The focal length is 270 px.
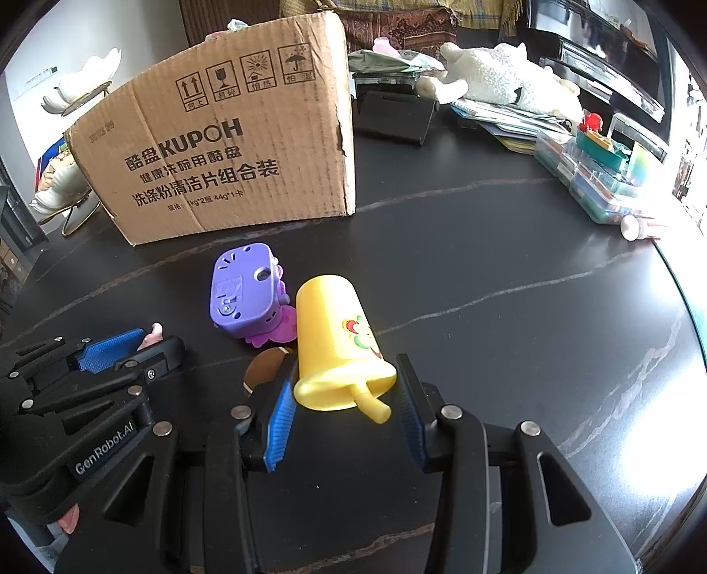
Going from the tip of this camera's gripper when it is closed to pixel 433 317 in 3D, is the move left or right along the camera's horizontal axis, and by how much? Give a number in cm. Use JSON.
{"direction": "right", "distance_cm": 5.0}

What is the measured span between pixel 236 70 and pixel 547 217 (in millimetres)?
270

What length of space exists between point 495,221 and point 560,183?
153mm

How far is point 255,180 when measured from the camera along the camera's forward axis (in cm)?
17.4

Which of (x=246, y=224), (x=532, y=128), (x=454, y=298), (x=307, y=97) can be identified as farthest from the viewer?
(x=532, y=128)

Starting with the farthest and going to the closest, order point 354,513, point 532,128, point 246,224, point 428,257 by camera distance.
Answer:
point 532,128 > point 246,224 > point 428,257 > point 354,513

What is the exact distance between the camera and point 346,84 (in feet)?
0.432

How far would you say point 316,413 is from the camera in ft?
0.412

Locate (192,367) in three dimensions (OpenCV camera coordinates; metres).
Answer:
(-0.096, 0.050, 0.145)

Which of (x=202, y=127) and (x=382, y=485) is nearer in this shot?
(x=382, y=485)

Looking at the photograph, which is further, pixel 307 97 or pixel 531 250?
pixel 531 250

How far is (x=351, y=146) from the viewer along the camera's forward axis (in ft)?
0.538

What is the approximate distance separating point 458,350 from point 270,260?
11.7 cm

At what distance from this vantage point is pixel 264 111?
0.131 meters

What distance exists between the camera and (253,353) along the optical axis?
0.148 m

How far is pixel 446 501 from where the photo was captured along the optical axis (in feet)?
0.140

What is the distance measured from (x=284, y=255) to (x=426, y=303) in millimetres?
104

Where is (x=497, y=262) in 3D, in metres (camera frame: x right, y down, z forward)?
(0.106, -0.017, 0.170)

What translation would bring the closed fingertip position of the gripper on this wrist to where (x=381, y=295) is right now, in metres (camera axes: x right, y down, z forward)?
(0.020, -0.032, 0.035)

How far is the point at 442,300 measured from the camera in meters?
0.157

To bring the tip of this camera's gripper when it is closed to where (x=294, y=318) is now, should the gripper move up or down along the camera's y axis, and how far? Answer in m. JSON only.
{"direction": "up", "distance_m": 0.020}

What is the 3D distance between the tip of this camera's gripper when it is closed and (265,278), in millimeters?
65

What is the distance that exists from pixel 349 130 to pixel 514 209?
160 mm

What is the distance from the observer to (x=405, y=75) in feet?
0.935

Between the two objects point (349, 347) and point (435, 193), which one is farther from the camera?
point (435, 193)

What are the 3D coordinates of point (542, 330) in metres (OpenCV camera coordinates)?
(0.123, 0.027, 0.137)

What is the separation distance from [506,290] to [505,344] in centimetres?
4.0
